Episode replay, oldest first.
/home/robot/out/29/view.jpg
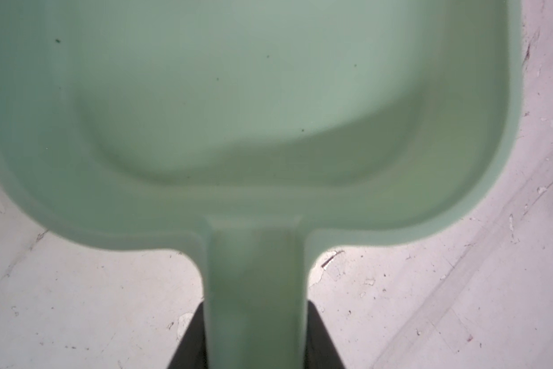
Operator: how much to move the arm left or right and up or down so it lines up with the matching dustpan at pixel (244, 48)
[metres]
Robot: left 0.003 meters, up 0.072 meters
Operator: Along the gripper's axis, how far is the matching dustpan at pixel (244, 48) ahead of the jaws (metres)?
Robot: approx. 0.039 meters
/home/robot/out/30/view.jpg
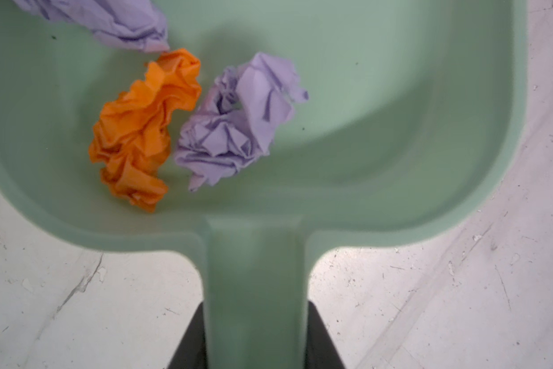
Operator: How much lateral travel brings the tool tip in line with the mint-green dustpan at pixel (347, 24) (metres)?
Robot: right 0.030 meters
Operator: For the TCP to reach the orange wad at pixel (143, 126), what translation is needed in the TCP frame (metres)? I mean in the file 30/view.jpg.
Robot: left 0.032 meters, up 0.054 meters, forward 0.021 meters
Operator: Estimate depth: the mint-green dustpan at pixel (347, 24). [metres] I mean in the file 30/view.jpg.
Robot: approx. 0.097 meters
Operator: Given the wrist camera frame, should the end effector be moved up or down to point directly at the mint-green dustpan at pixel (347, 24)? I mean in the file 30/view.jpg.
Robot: up
